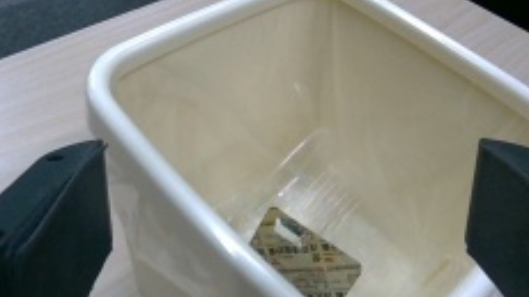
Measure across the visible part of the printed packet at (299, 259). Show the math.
Real span ≈ 5.6 cm
Edge pixels: (257, 231), (348, 292)
Span in pixels = √((348 − 257)² + (292 − 231)²) = 110 px
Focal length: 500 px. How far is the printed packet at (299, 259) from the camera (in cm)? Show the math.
Distance from the camera = focal length × real span / span in pixels = 500 × 5.6 / 110 = 25.5 cm
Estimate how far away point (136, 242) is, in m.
0.191
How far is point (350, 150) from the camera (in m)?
0.313
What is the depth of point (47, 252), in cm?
7.0
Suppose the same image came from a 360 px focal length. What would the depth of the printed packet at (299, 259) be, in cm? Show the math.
Distance from the camera = focal length × real span / span in pixels = 360 × 5.6 / 110 = 18.3 cm
